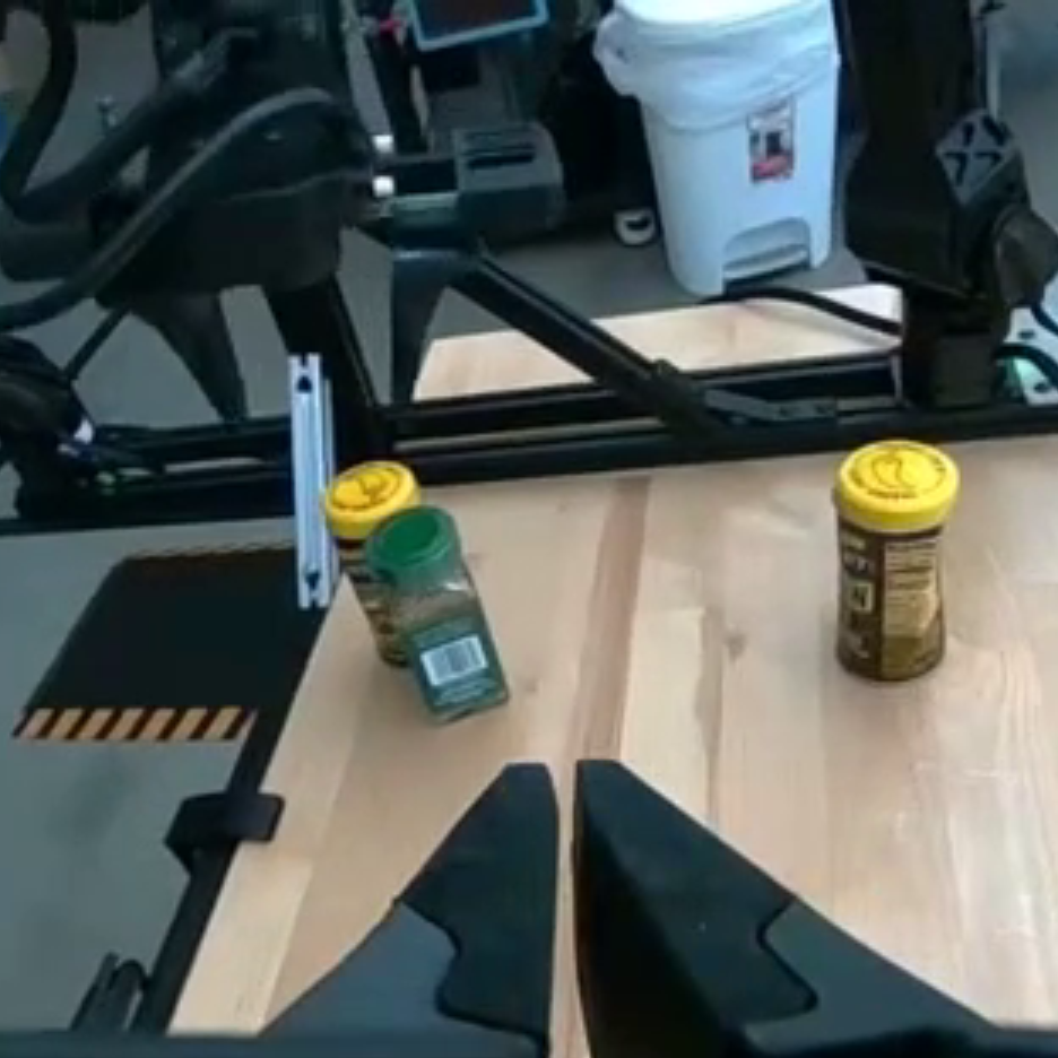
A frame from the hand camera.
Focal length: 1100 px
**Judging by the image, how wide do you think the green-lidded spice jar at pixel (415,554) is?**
Looks like 42 mm.

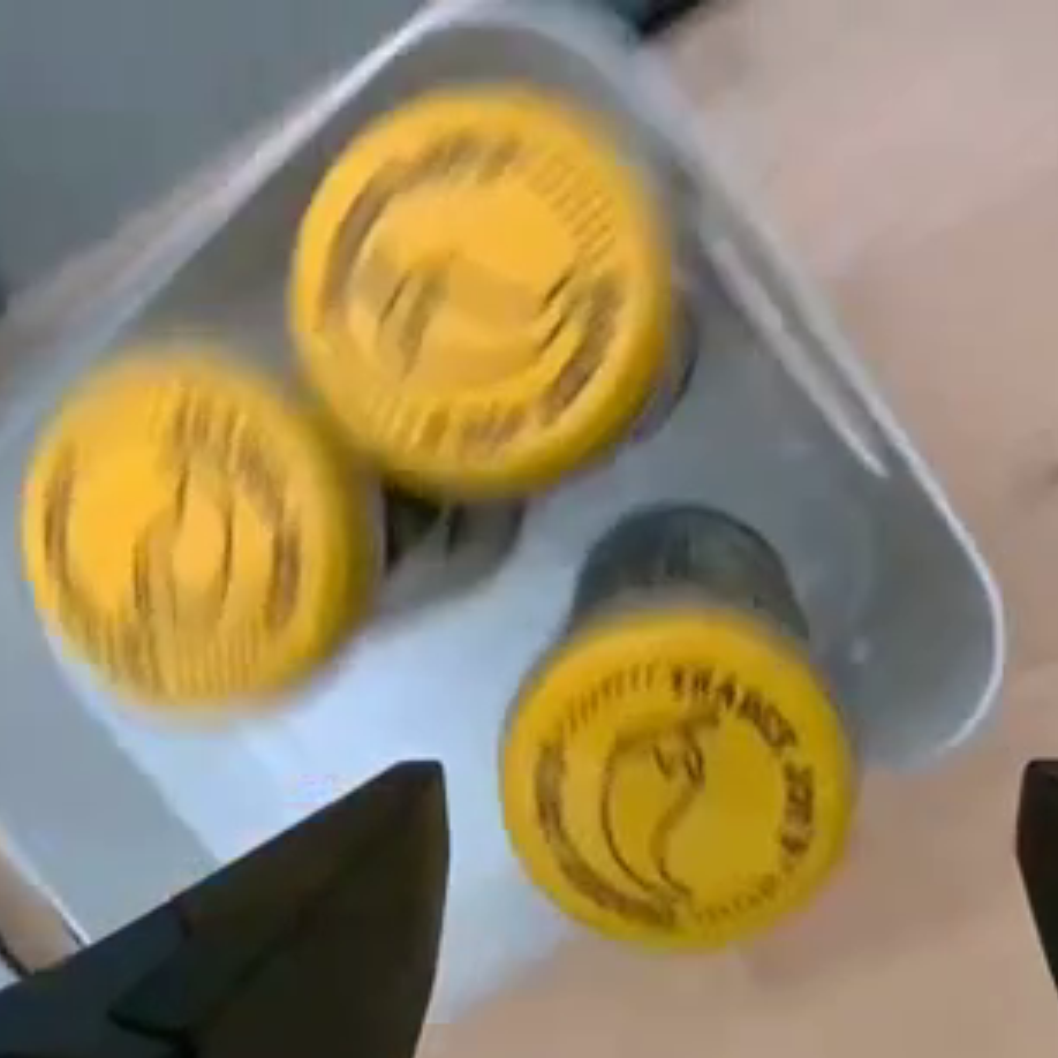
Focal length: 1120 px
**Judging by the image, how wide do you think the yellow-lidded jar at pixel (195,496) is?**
Looks like 48 mm.

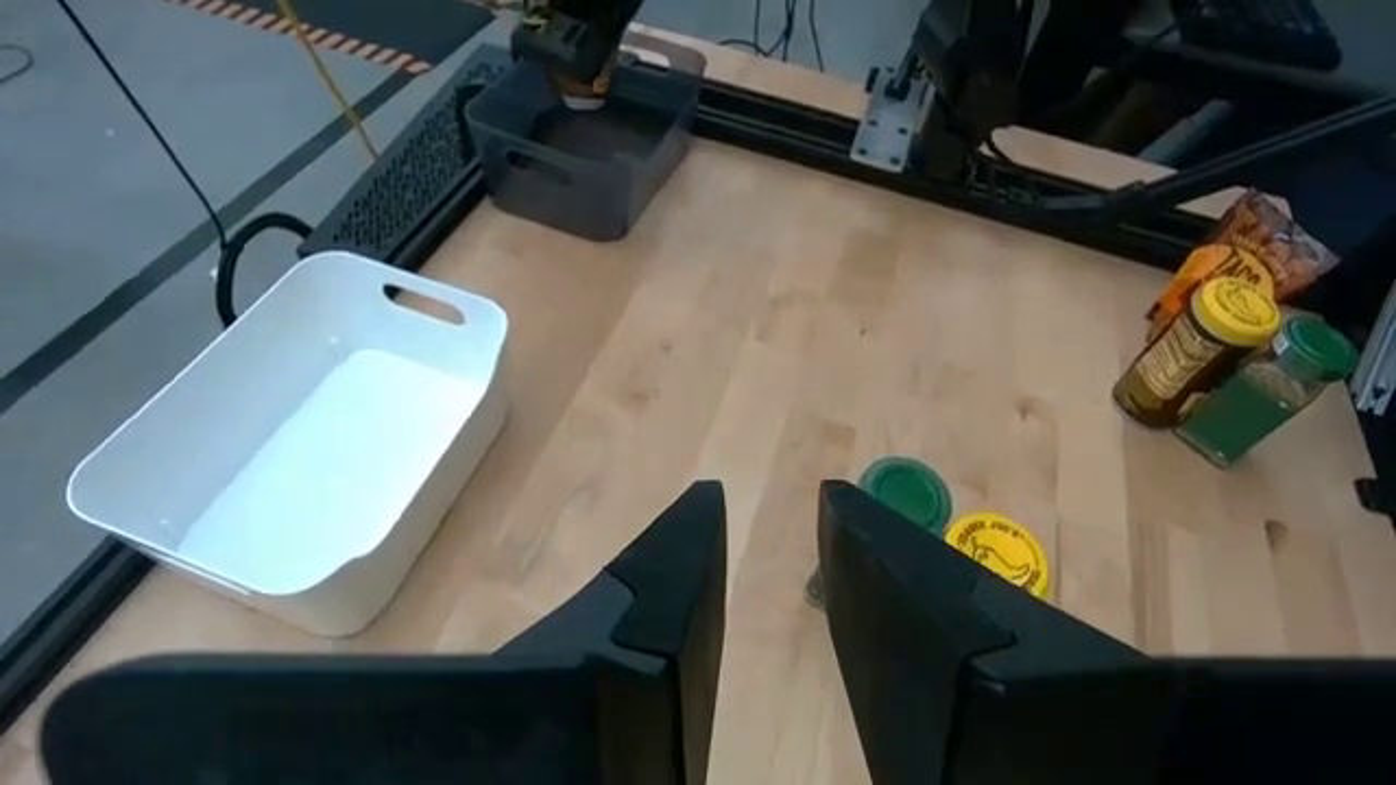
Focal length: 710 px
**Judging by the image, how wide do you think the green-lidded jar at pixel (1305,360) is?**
Looks like 44 mm.

